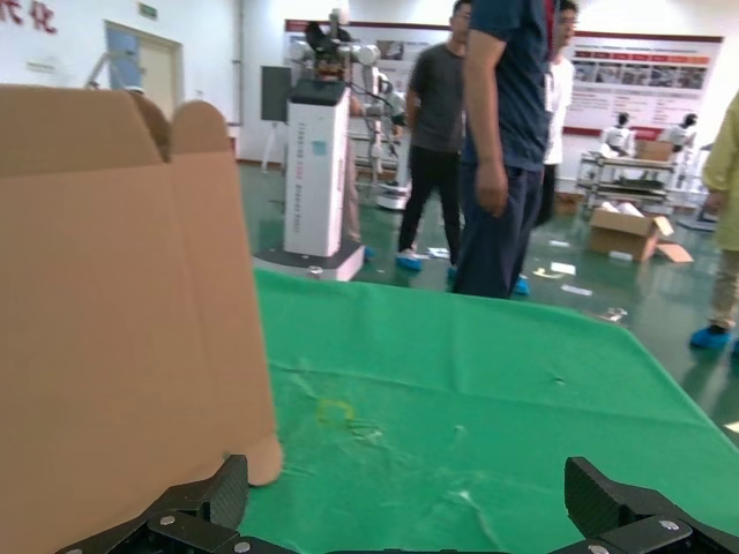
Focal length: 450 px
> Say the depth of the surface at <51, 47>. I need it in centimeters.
About 445.3 centimeters.
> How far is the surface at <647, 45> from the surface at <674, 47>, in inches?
About 11.3 inches.
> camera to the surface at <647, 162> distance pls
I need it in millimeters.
About 4723 millimeters.
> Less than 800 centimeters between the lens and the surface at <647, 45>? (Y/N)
Y.
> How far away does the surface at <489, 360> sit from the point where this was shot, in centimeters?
About 60.0 centimeters.
